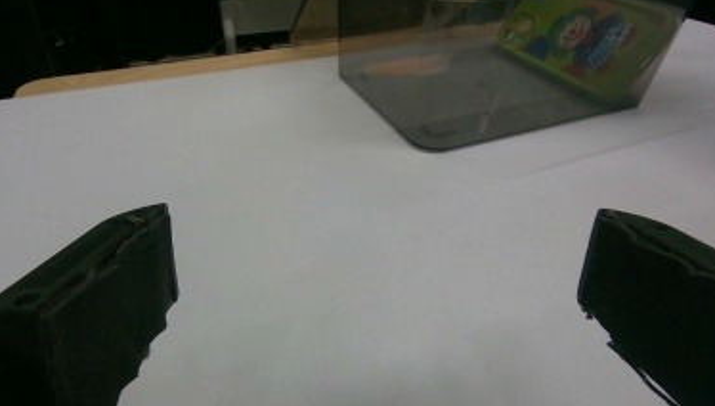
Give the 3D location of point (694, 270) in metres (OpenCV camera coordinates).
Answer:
(0.053, 0.011, 0.068)

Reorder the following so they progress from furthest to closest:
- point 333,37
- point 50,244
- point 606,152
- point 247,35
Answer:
point 247,35 > point 333,37 > point 606,152 > point 50,244

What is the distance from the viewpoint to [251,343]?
17.3 cm

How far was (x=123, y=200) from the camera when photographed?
24.2 cm

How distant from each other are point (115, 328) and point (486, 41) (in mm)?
248

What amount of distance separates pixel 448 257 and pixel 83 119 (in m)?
0.295

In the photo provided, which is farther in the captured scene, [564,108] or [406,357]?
[564,108]

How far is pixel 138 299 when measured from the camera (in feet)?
0.235

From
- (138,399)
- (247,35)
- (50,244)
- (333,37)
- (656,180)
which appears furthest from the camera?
(247,35)

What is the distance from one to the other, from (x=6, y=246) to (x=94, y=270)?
208 mm

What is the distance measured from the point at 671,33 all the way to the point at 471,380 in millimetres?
313

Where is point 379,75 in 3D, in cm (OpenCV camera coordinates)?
(1.6, -9.7, 31.8)

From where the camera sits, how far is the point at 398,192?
25.8 centimetres

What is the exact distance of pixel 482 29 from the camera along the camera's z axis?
0.802 feet

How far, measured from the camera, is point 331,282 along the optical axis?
20.1 cm

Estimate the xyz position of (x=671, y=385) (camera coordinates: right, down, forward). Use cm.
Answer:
(5.4, 3.1, 7.3)

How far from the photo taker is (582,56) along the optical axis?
293mm

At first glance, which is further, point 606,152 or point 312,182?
point 606,152

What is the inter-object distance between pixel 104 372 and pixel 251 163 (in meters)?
0.222

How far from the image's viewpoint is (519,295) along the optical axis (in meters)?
0.199

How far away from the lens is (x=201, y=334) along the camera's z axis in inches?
6.90

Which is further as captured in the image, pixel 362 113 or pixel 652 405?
pixel 362 113

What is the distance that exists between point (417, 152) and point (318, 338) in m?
0.161
